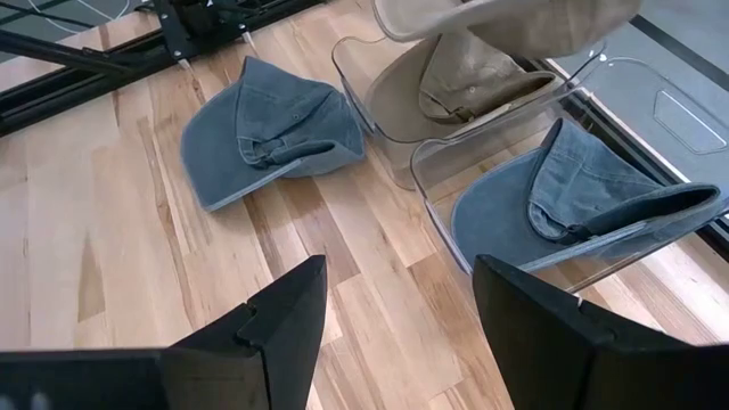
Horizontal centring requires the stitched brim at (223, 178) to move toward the right.
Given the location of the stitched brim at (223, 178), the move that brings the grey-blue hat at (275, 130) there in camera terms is 57 mm left, 65 mm down and 27 mm back.
